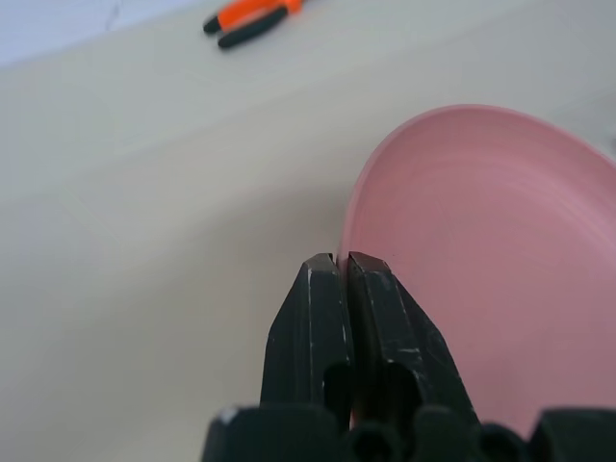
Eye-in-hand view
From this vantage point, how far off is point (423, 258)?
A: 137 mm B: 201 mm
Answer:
A
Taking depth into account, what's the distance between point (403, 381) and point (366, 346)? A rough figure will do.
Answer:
9 mm
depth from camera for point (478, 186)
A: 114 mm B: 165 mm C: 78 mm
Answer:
B
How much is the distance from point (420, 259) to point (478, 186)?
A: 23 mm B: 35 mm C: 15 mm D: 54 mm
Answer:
D
